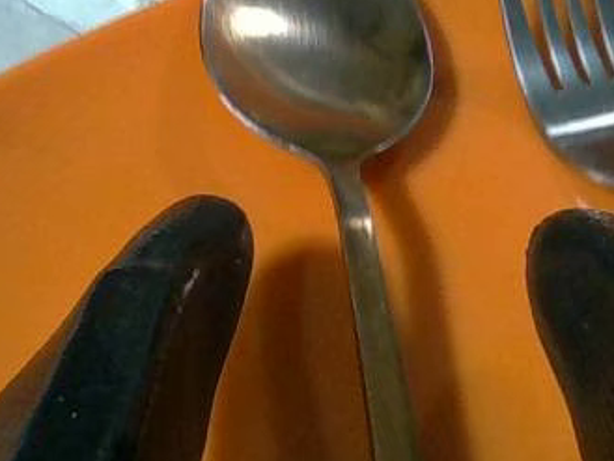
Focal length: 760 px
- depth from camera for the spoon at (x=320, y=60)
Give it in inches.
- It's about 5 in away.
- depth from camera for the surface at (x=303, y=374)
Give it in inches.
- It's about 4 in away.
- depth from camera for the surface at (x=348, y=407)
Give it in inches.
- It's about 4 in away.
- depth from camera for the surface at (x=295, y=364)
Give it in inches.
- It's about 4 in away.
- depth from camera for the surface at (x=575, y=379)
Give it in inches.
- It's about 4 in away.
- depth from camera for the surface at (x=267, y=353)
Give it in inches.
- It's about 4 in away.
